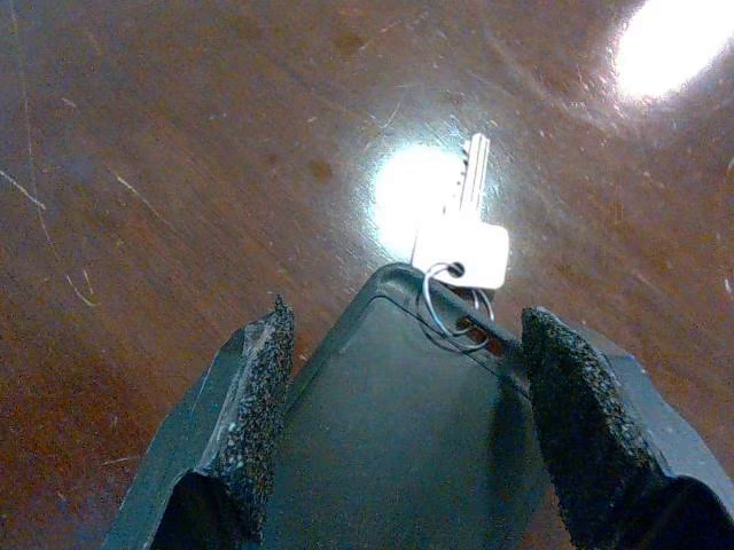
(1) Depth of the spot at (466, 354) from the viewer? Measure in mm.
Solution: 111 mm
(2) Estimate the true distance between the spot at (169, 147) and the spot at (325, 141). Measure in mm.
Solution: 47 mm
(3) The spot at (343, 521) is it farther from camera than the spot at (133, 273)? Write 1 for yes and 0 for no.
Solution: 0
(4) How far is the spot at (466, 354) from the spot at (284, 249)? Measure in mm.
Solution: 55 mm
